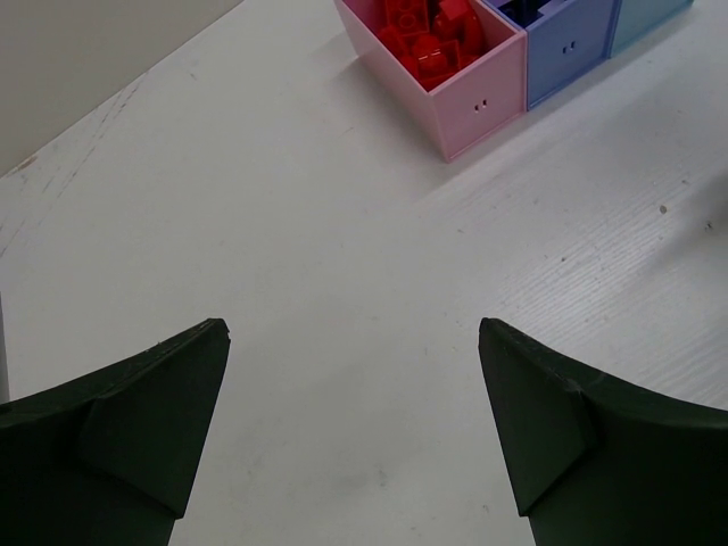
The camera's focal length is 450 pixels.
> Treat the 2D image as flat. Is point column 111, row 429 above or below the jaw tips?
Below
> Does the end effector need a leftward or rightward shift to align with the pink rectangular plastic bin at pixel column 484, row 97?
Right
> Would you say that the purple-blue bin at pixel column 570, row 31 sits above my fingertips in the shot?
Yes
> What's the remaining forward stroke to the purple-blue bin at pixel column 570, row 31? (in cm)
24.0 cm
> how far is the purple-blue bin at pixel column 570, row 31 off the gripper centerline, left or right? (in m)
Right 0.146 m
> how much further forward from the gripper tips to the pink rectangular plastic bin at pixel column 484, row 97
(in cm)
21.6 cm
